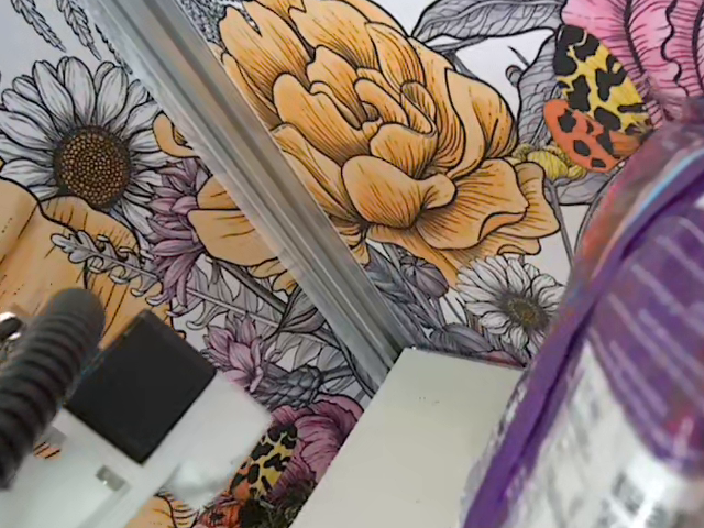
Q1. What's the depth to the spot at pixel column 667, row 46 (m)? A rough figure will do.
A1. Somewhere near 0.34 meters.

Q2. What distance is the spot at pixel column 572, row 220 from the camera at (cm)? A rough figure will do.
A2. That's 47 centimeters.

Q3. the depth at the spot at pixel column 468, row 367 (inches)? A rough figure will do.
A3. Close to 26 inches.

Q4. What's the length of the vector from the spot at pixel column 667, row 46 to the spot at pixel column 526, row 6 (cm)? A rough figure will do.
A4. 8 centimeters

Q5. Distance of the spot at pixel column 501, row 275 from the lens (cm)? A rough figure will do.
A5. The camera is 55 centimeters from the spot at pixel column 501, row 275.

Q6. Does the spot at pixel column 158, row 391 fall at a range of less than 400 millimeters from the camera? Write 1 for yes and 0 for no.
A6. 1

